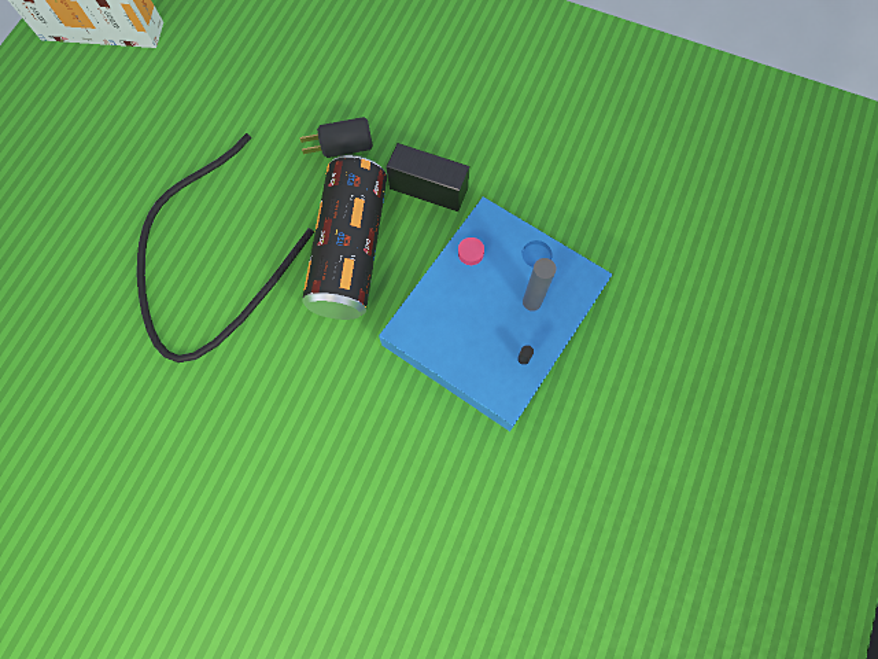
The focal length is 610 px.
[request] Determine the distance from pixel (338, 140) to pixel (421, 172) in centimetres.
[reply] 9
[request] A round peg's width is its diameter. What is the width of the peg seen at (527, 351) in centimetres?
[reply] 1
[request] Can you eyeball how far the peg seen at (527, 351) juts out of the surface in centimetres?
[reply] 2
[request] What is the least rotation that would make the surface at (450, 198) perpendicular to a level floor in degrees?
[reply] 0
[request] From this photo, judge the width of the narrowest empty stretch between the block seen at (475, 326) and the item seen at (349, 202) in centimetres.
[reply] 2
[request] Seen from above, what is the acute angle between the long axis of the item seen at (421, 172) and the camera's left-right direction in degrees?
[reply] 21
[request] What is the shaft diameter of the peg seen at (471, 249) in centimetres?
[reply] 2
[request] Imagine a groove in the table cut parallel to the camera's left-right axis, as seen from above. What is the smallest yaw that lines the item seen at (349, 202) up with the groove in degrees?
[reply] 84
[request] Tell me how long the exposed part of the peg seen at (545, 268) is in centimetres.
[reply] 7
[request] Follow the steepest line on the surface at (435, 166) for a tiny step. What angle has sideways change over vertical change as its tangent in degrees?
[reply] 90
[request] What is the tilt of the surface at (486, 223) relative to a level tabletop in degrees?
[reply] 0
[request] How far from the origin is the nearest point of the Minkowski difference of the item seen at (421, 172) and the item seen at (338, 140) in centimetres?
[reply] 3
